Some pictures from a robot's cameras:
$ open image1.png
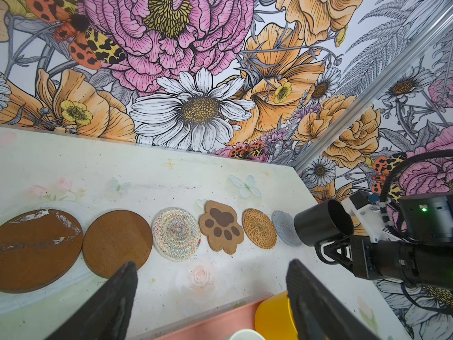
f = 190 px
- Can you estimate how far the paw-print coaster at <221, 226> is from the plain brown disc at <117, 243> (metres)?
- Approximately 0.223 m.
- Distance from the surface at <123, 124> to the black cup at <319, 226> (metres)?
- It comes to 0.527 m.
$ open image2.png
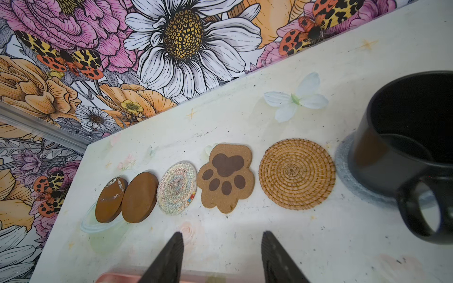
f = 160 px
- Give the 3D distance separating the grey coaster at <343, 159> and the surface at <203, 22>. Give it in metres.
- Best guess: 0.341 m.
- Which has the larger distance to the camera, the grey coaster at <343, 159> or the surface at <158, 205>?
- It's the surface at <158, 205>.
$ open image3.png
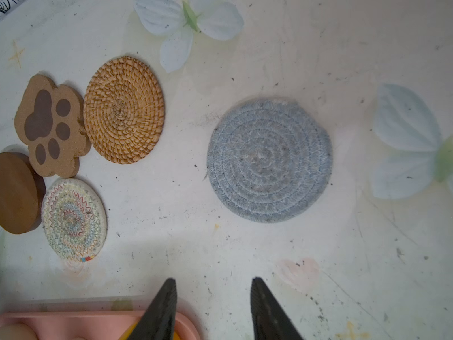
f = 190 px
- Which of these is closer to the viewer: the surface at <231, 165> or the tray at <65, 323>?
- the surface at <231, 165>
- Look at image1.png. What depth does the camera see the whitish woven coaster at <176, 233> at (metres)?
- Its depth is about 0.385 m.
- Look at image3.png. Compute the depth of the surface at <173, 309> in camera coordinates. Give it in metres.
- 0.080 m from the camera.
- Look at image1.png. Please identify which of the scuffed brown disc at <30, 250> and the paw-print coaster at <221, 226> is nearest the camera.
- The scuffed brown disc is closer to the camera.
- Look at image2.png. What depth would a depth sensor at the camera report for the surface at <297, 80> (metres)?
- Estimated at 0.315 m.
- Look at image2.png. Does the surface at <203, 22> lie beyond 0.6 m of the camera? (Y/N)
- N
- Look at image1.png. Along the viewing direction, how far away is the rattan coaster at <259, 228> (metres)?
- 0.518 m or so.
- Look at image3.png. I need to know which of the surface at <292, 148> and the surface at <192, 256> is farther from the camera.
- The surface at <192, 256> is deeper.
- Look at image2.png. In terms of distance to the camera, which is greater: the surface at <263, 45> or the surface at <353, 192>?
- The farther one is the surface at <263, 45>.
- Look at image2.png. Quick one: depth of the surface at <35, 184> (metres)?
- Approximately 0.548 m.
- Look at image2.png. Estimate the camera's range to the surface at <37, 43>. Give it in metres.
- Its depth is about 0.353 m.
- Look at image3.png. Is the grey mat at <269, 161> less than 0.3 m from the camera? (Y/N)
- Y
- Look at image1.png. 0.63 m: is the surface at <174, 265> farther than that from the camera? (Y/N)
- N
